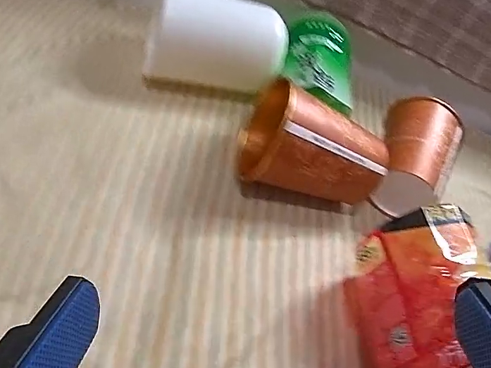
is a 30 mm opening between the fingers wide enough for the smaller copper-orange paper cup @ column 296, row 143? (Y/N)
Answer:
N.
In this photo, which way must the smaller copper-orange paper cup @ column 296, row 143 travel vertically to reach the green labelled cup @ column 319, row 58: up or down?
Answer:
Up.
